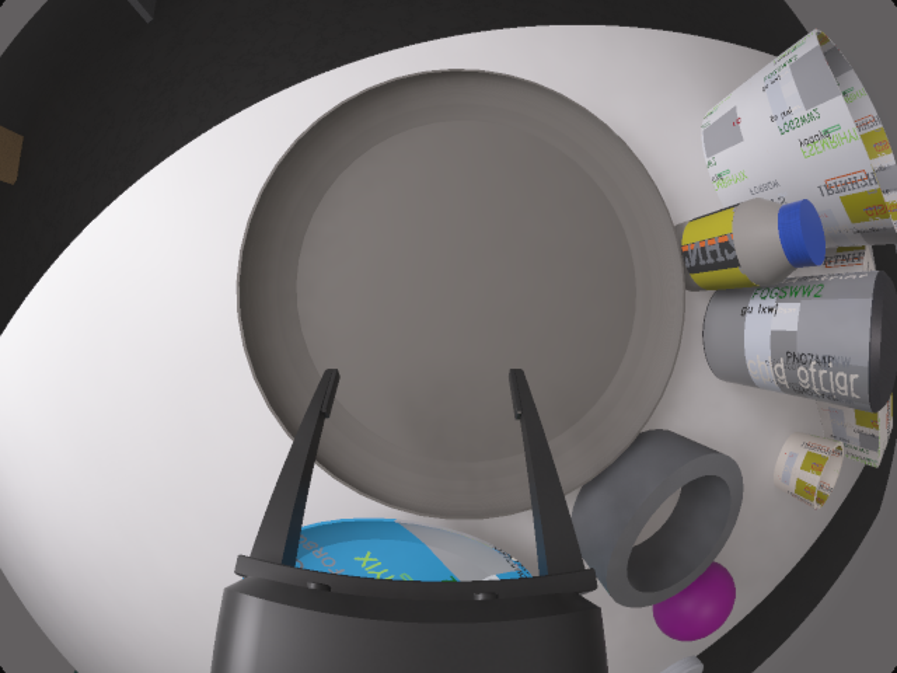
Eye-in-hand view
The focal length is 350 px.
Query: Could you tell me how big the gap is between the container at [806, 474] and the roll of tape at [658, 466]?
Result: 4.8 inches
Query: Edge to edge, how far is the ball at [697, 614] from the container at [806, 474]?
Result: 3.9 inches
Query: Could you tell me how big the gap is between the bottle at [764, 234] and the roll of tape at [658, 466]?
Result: 3.4 inches
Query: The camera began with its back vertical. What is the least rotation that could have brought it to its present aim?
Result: 84 deg
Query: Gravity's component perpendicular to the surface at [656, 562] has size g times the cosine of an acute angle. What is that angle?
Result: 90 deg
